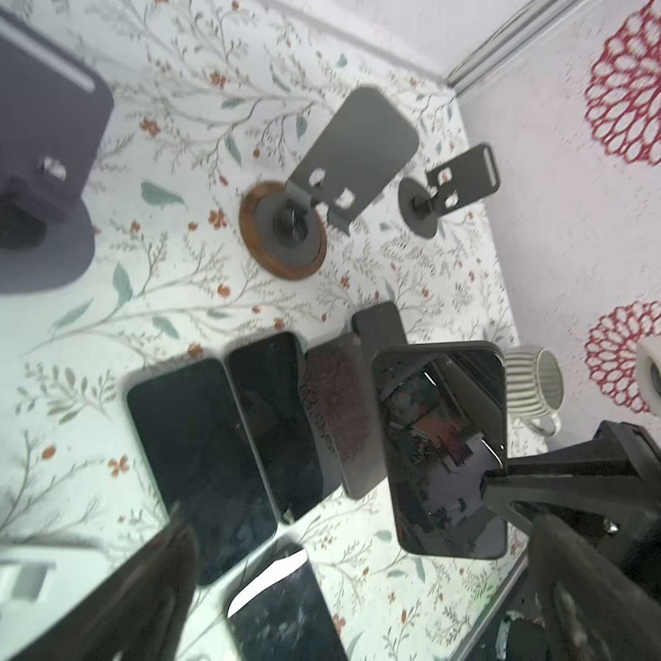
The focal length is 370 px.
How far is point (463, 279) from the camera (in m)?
0.571
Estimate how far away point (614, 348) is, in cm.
60.9
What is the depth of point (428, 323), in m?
0.492
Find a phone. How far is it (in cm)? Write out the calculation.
Position in the image: (184, 405)
Edges: (171, 372), (236, 563)
Apparent span = sqrt((236 - 171)^2 + (563 - 372)^2) = 202 px
True span: about 14.2 cm
Depth = focal length * true span / apparent span = 370 * 14.2 / 202 = 26.0 cm
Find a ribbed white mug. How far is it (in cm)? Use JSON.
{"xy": [533, 368], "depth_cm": 51.2}
